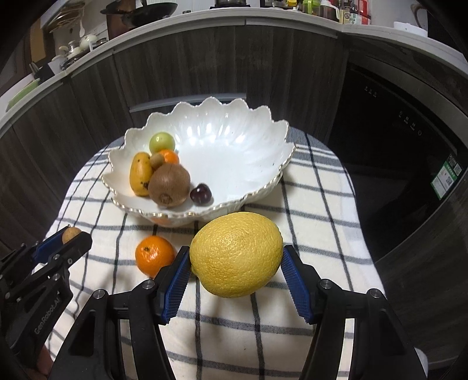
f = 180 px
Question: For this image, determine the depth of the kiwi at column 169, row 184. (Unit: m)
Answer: It's about 0.207 m away.

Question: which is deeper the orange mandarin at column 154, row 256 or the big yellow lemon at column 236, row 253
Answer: The orange mandarin.

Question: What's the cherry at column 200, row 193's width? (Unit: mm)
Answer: That'd be about 27 mm.

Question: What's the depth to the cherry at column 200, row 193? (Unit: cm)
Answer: About 22.7 cm from the camera.

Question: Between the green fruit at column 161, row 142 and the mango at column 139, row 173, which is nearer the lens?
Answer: Pretty sure it's the mango.

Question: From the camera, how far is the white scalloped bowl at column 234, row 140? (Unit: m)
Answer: It's about 0.322 m away.

